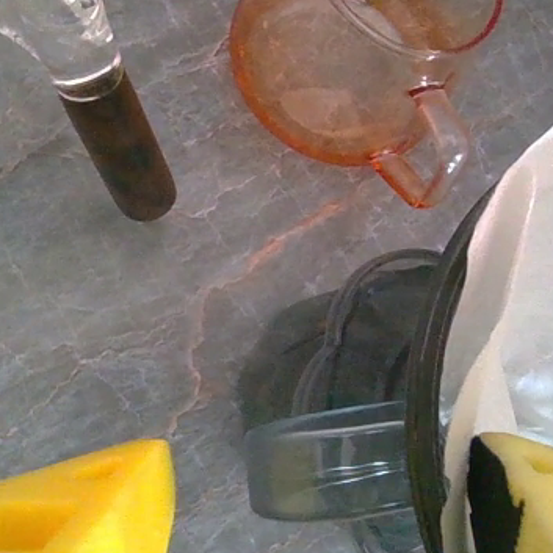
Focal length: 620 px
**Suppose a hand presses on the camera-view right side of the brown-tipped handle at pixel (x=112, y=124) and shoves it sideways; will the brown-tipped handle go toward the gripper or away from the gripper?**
away from the gripper

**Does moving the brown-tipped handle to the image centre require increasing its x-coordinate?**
yes

